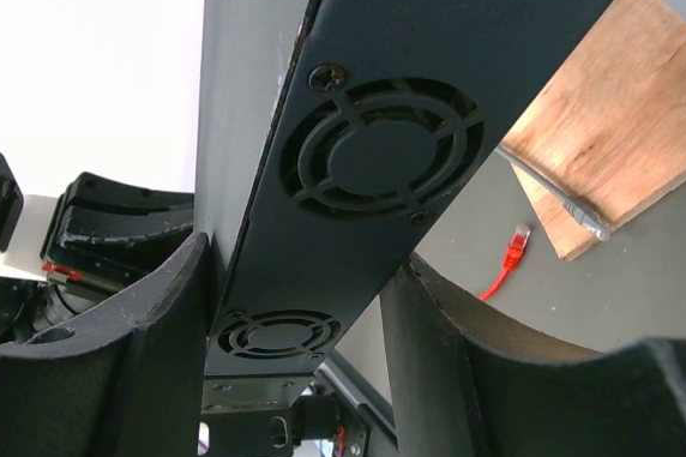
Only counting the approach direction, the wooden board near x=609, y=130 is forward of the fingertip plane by 17.2 cm.
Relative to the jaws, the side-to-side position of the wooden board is 22.5 cm right.
